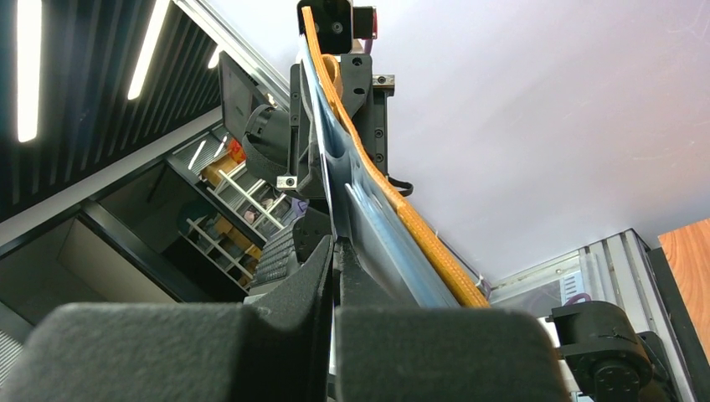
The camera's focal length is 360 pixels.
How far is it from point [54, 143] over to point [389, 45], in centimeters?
It's about 345.5cm.
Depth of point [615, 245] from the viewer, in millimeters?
Looks like 604mm.
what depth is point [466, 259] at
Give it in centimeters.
Roughly 76.5cm from the viewpoint.
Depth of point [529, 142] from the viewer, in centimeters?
About 59.1cm.
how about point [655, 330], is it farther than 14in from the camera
Yep
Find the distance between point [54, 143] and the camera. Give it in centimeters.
Point [54, 143] sits about 294.4cm away.
